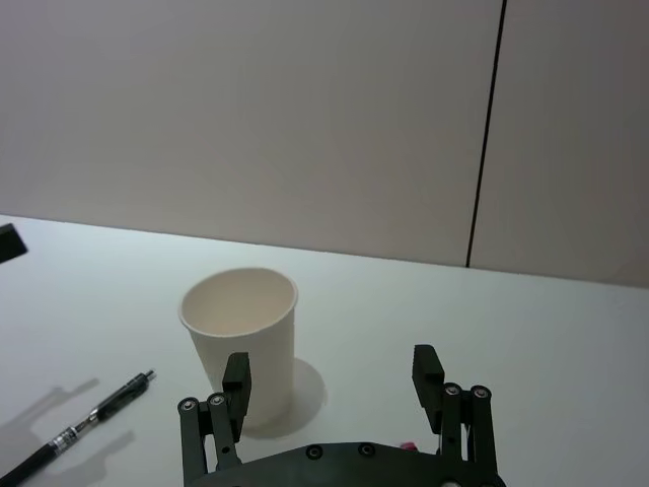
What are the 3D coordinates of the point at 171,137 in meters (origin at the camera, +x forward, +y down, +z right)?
(0.556, -0.149, -0.210)

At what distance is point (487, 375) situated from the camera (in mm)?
360

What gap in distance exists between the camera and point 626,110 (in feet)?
1.260

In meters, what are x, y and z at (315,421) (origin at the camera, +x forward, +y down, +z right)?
(0.330, 0.147, -0.005)

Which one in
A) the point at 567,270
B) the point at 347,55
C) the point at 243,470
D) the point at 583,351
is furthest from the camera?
the point at 567,270

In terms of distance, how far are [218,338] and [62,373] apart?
0.240m

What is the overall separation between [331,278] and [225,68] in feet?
0.948

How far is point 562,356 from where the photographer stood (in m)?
0.375

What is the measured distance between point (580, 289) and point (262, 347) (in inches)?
15.20

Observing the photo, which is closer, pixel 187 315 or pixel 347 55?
pixel 187 315

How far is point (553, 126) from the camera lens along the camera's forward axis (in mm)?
410

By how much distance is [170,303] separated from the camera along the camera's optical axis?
480 millimetres

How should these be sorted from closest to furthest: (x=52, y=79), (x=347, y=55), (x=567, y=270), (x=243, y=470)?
(x=243, y=470)
(x=347, y=55)
(x=567, y=270)
(x=52, y=79)

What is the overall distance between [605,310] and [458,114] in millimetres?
264

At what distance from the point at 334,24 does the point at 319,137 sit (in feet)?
0.409

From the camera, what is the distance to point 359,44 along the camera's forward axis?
1.397 feet

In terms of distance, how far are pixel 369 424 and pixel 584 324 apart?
0.256m

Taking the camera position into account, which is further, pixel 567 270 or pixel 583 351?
pixel 567 270

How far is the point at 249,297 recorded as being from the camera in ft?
1.107

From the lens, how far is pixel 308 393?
0.354m

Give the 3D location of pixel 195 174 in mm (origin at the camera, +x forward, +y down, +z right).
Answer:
(576, -101, -183)

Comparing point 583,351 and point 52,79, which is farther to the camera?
point 52,79

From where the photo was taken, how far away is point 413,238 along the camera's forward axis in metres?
0.526
